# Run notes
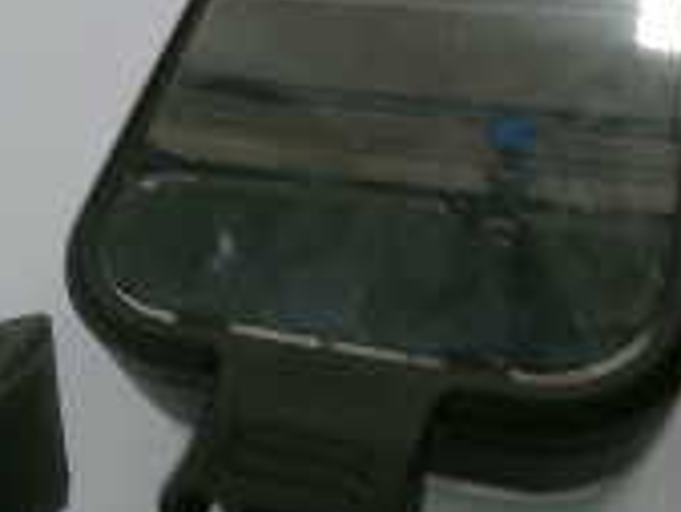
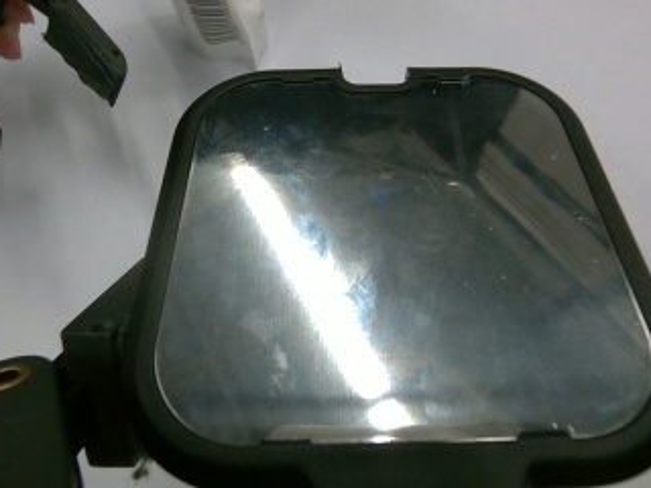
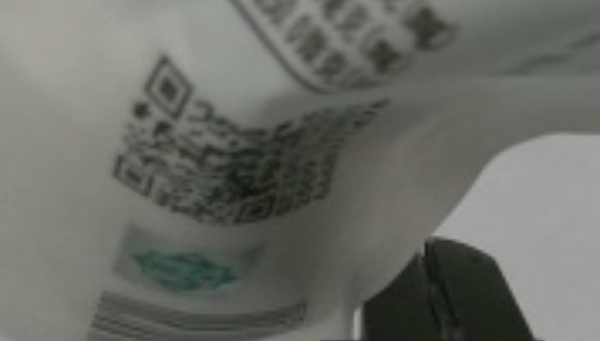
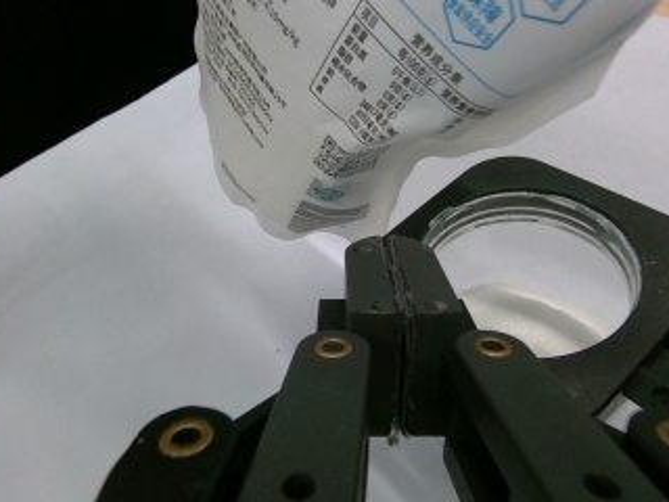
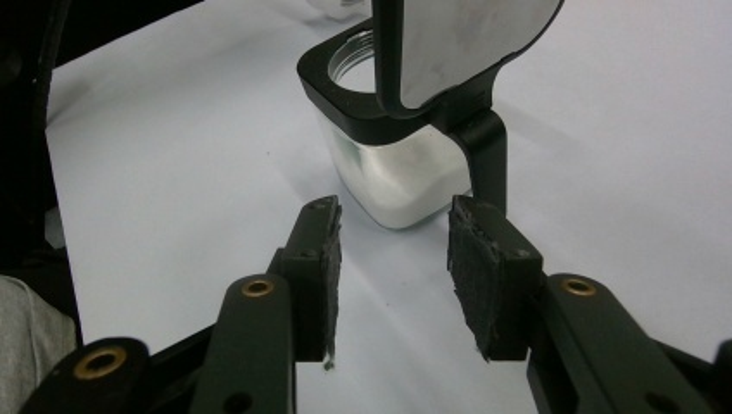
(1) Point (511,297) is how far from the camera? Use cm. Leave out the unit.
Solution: 7.3
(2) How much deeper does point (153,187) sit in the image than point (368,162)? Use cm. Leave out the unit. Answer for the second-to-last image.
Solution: 21.8
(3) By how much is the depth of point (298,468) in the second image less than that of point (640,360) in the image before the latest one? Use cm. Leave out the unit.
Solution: 4.1
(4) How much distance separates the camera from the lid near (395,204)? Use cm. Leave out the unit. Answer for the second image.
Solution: 8.1
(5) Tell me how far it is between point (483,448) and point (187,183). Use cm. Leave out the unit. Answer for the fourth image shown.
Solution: 31.0
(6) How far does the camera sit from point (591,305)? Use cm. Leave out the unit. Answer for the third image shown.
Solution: 15.8
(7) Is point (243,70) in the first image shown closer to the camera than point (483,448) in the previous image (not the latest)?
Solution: no
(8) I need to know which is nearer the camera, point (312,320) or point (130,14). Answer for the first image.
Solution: point (312,320)
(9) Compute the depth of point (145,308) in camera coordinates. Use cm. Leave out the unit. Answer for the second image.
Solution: 7.1
